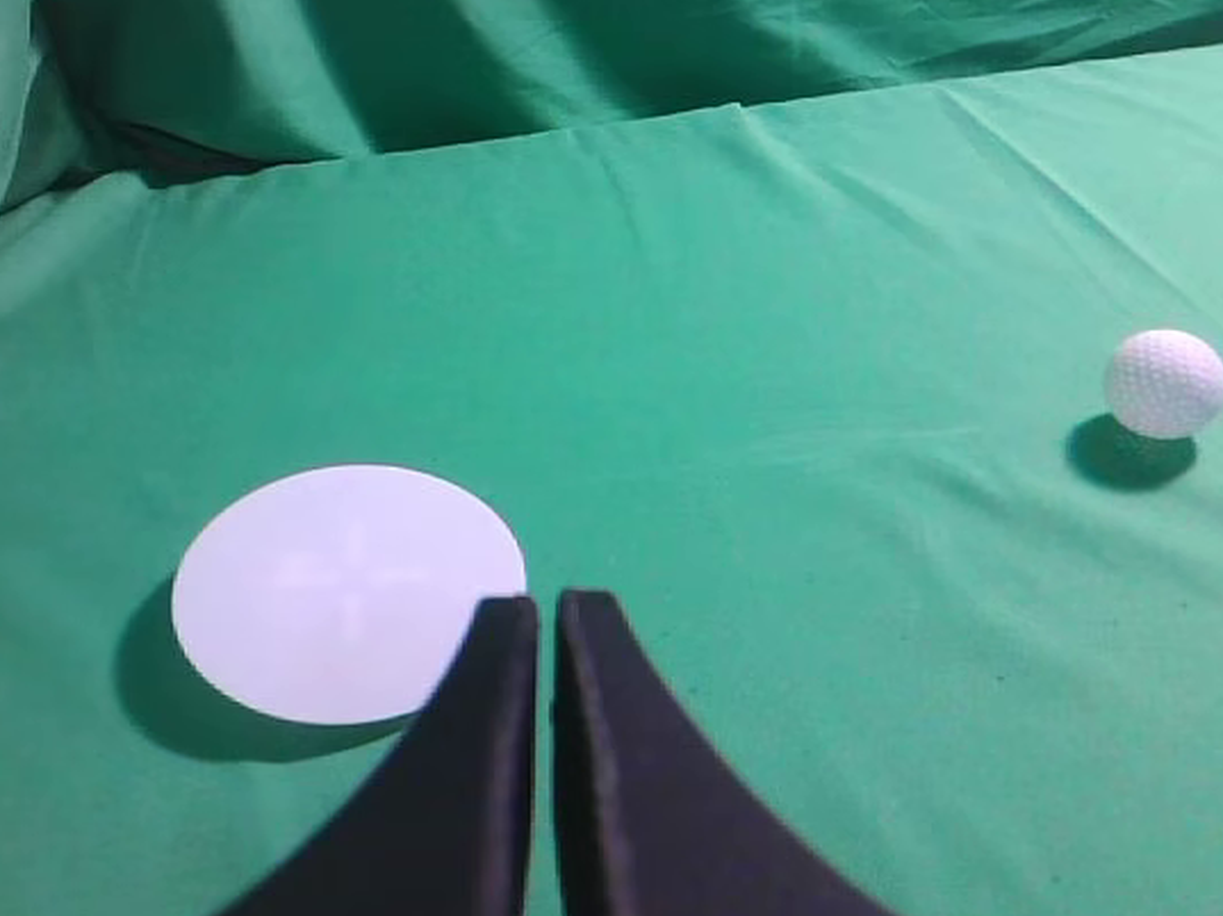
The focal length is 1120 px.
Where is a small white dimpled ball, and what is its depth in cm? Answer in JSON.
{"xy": [1164, 374], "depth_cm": 40.2}
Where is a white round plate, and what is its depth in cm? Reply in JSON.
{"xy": [326, 598], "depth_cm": 38.1}
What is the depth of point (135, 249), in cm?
64.1
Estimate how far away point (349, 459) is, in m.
0.458
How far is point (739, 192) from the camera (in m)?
0.632
